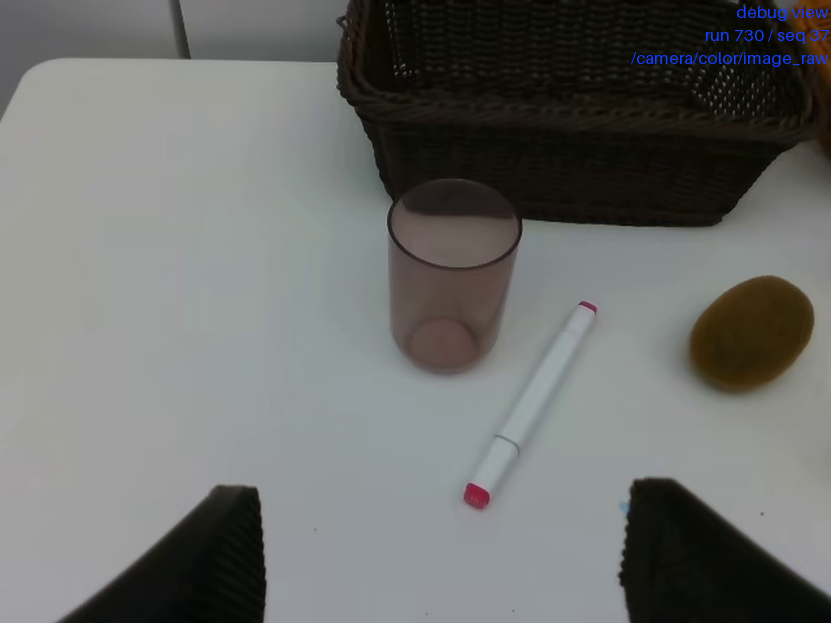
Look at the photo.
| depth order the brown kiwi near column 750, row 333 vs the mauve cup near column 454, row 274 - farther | The brown kiwi |
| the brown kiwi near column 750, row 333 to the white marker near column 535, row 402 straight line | 0.132 m |
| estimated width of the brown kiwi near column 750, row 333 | 0.076 m |
